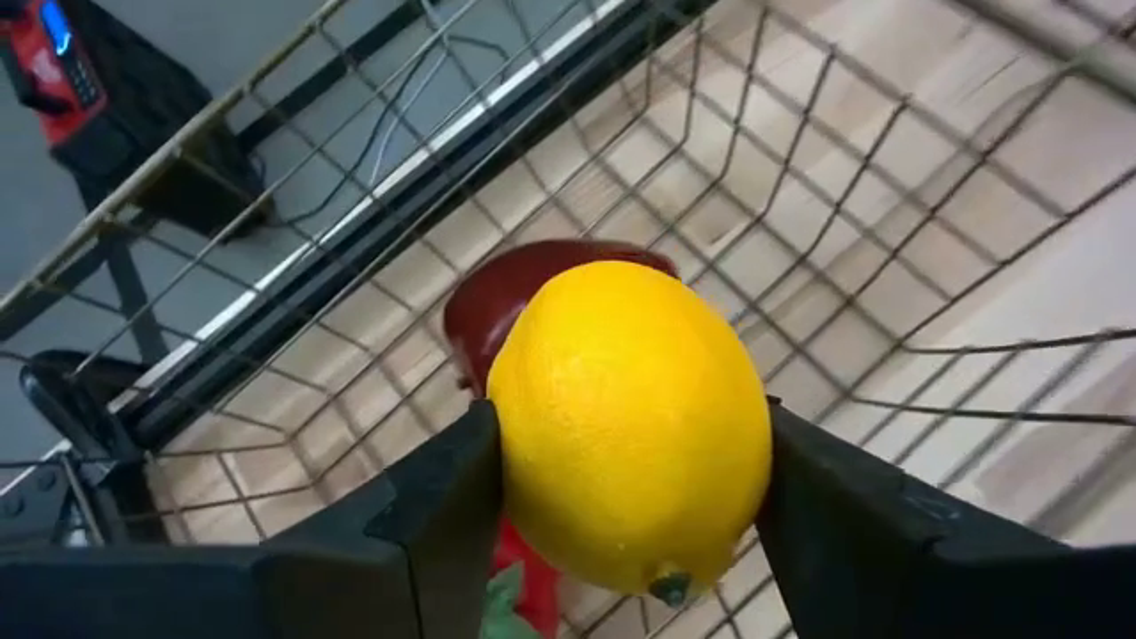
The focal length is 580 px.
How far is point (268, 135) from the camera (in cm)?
131.3
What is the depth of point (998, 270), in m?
0.225
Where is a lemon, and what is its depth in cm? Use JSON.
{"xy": [629, 396], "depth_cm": 8.5}
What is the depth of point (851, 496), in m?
0.070
